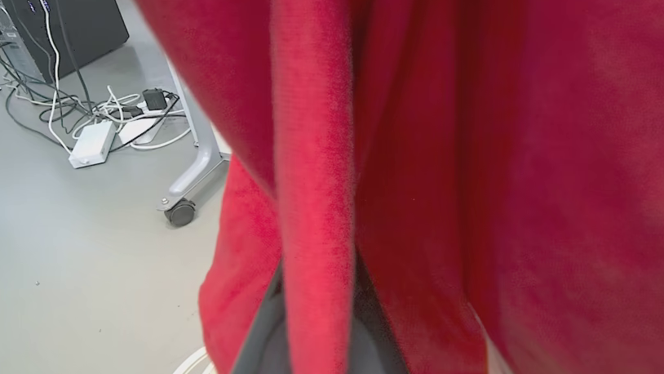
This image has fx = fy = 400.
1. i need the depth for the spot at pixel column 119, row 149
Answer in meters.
Approx. 1.171 m.
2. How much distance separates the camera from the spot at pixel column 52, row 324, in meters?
Approx. 0.693 m.
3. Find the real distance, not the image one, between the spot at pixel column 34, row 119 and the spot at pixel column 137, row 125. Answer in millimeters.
Approx. 472 mm.
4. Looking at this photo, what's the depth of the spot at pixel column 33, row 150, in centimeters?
Approx. 121.6 cm.
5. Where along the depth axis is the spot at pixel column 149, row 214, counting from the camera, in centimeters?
Approx. 91.6 cm.
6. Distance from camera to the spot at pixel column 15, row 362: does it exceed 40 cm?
Yep.
